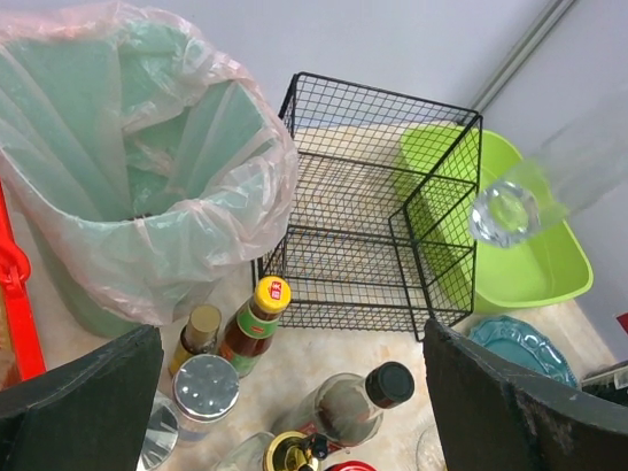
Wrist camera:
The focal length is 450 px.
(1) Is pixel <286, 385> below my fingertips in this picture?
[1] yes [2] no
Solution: [1] yes
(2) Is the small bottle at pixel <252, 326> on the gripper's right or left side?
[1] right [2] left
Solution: [2] left
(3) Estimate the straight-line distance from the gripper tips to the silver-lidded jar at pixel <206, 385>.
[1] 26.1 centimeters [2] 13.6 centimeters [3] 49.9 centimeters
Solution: [1] 26.1 centimeters
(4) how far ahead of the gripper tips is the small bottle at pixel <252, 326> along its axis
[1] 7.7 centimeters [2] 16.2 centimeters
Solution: [2] 16.2 centimeters
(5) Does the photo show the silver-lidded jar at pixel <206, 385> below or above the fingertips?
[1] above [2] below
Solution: [2] below
